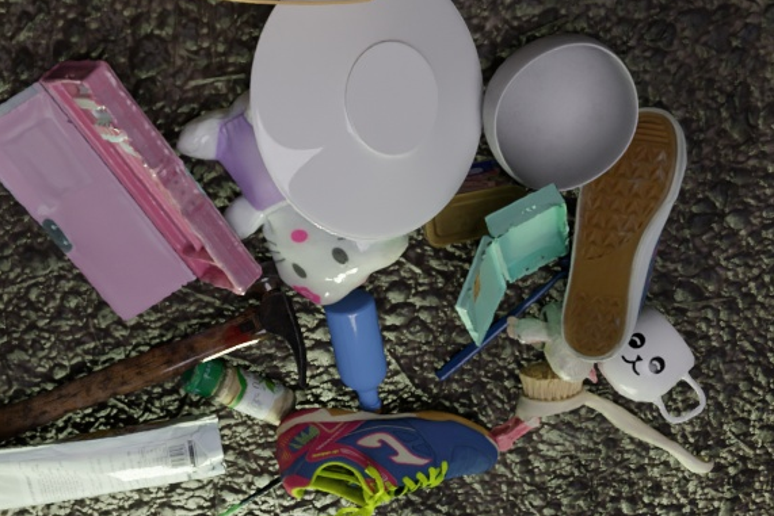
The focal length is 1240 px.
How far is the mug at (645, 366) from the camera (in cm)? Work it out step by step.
Edge pixels: (626, 342), (705, 408)
Real span across the line of sight ≈ 10.0 cm
Apparent span = sqrt((705 - 626)^2 + (408 - 342)^2) = 103 px
Distance = focal length * real span / apparent span = 1240 * 10.0 / 103 = 120.4 cm
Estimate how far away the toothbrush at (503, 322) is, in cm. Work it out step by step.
Edge pixels: (437, 380), (569, 264)
Real span across the line of sight ≈ 17.1 cm
Apparent span = sqrt((569 - 437)^2 + (380 - 264)^2) = 176 px
Distance = focal length * real span / apparent span = 1240 * 17.1 / 176 = 120.5 cm
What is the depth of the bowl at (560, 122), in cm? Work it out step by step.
Edge pixels: (482, 109), (639, 109)
Real span across the line of sight ≈ 13.7 cm
Apparent span = 639 - 482 = 157 px
Distance = focal length * real span / apparent span = 1240 * 13.7 / 157 = 108.2 cm
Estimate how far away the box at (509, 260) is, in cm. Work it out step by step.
Edge pixels: (563, 197), (456, 308)
Real span across the line of sight ≈ 13.7 cm
Apparent span = sqrt((563 - 456)^2 + (308 - 197)^2) = 154 px
Distance = focal length * real span / apparent span = 1240 * 13.7 / 154 = 110.3 cm
